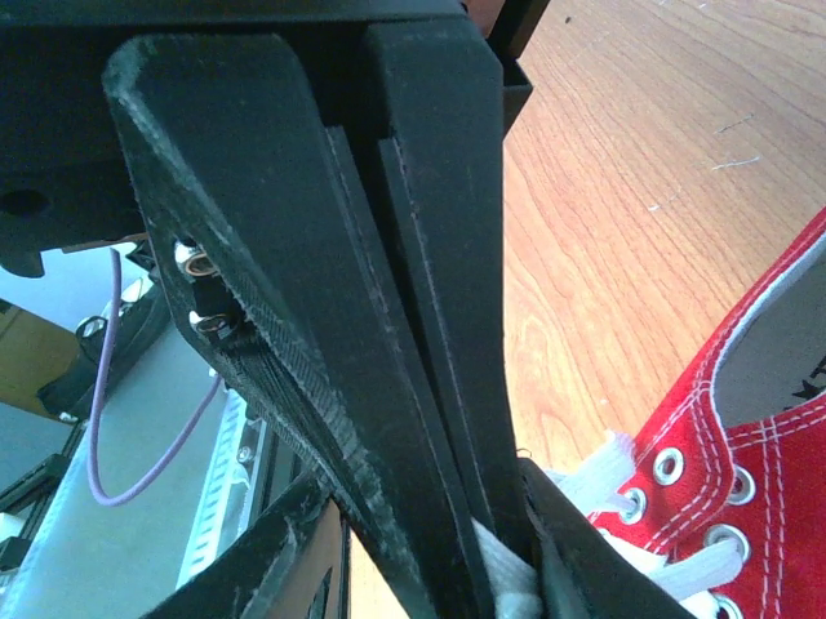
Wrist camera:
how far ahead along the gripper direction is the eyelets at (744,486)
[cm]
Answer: 2.5 cm
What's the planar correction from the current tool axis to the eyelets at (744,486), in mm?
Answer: Right by 82 mm, down by 24 mm
